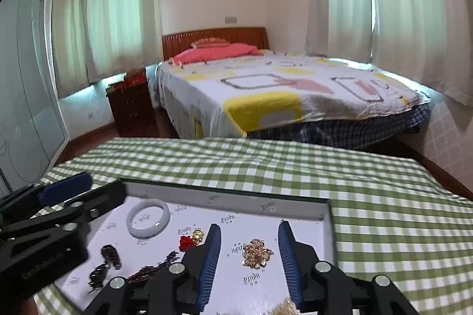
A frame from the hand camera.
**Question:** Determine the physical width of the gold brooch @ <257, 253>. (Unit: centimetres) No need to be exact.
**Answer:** Something like 3 cm.

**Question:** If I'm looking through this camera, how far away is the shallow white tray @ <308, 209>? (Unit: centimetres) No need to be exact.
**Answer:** It's about 25 cm away.

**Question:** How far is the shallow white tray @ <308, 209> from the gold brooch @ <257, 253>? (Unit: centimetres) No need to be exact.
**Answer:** Close to 8 cm.

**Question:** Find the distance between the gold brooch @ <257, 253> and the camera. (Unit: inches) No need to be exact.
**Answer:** Estimated at 9 in.

